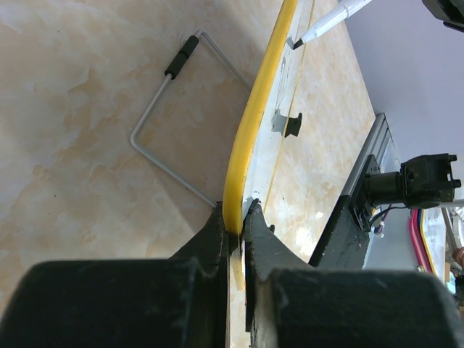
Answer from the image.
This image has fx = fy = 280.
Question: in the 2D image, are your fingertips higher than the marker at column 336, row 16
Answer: no

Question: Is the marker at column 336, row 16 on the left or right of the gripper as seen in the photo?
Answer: right

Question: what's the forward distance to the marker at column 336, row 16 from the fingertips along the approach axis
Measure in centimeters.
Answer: 9.9

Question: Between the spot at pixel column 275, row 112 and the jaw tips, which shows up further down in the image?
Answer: the jaw tips

